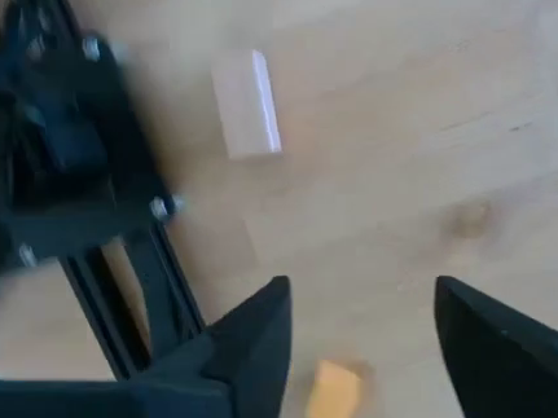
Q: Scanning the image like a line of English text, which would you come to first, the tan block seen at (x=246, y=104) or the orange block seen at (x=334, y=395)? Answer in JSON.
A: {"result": "the tan block"}
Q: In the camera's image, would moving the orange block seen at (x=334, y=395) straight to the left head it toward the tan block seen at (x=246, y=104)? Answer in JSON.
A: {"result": "yes"}
